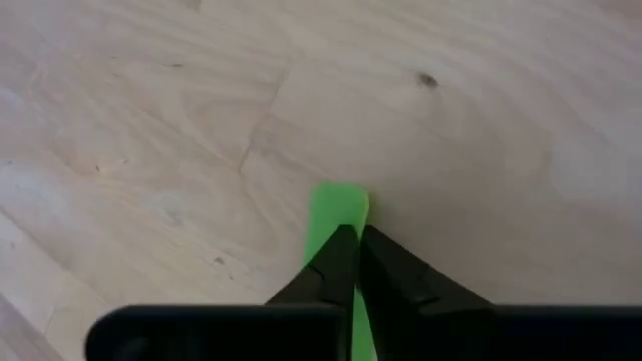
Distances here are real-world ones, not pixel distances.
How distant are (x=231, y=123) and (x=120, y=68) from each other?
0.054 meters

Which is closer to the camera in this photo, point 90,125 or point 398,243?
point 398,243

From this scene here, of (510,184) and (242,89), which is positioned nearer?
(510,184)

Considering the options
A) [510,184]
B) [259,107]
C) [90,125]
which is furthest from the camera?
[90,125]

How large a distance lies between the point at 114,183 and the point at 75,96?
0.132 ft

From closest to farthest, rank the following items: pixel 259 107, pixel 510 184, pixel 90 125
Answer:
pixel 510 184 → pixel 259 107 → pixel 90 125

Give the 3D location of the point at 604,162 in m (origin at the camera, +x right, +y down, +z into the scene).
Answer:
(0.067, -0.005, 0.077)

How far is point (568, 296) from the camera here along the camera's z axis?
0.081 meters

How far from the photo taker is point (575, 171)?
3.09 inches

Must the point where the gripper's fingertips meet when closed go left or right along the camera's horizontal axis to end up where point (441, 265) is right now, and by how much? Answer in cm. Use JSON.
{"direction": "right", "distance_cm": 2.3}

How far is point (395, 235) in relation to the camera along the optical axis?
0.308ft

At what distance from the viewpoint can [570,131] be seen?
0.257 feet

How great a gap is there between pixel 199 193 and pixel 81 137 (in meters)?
0.062

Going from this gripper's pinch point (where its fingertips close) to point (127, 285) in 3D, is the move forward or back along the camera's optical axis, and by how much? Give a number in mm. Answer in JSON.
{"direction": "forward", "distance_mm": 21}

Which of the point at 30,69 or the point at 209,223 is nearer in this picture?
the point at 209,223

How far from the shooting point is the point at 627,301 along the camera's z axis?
0.077 m

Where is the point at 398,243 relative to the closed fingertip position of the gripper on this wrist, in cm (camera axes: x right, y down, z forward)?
(1.1, -0.1, -1.5)

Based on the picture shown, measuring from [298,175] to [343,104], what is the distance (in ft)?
0.085

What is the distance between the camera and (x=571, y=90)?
0.078 m

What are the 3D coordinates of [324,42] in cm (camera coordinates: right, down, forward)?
(0.1, -4.2, 9.7)

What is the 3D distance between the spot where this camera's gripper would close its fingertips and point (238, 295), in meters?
0.045

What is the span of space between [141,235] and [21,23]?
10.8cm

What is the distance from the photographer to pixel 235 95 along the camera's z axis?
0.108 metres

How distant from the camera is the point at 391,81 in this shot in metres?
0.091

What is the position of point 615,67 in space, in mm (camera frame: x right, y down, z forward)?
(68, -27, 75)

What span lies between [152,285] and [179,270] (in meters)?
0.015

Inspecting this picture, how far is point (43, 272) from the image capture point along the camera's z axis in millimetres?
146
